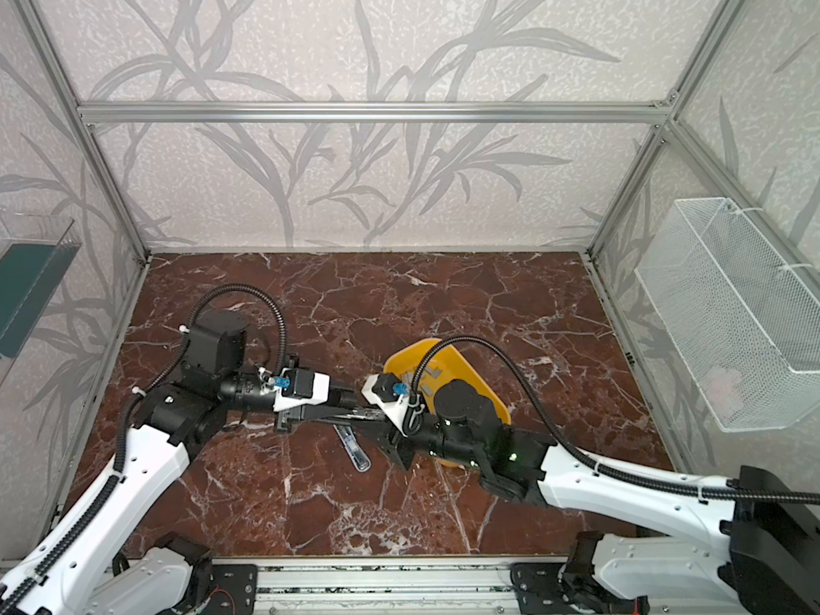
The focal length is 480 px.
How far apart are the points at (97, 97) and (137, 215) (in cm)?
30.9
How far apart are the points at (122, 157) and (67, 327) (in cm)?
38.8
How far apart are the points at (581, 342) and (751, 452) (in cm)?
34.3
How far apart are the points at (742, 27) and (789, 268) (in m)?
0.44
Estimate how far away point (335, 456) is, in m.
0.90
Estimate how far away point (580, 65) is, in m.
0.92
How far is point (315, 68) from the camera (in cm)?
91.8
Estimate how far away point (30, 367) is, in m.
0.86
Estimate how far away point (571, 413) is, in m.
0.96
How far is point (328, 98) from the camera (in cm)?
96.8
